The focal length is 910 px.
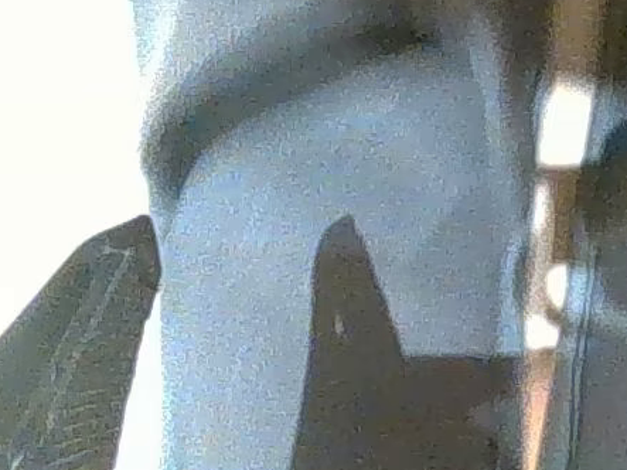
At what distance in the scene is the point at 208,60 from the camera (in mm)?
190

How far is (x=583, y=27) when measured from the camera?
0.213 m

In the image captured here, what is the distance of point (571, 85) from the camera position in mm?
213

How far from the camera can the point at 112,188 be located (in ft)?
0.705

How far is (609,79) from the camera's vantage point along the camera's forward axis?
0.695 feet
